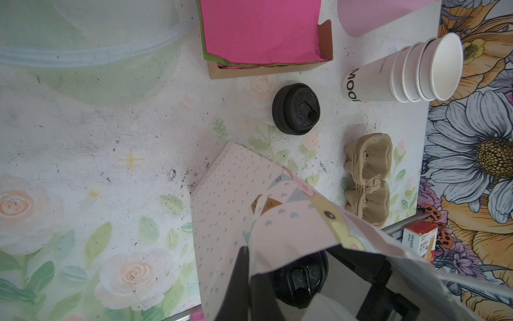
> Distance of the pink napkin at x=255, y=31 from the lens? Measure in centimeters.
The camera is 26.8 centimeters from the pink napkin at x=255, y=31.
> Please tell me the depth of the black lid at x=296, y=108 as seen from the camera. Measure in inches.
That's 12.7 inches.
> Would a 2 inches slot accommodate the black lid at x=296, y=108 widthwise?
No.
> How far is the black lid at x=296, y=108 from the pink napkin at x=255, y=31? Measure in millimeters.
approx 132 millimeters
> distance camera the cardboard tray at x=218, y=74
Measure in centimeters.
The depth is 27.1 centimeters.
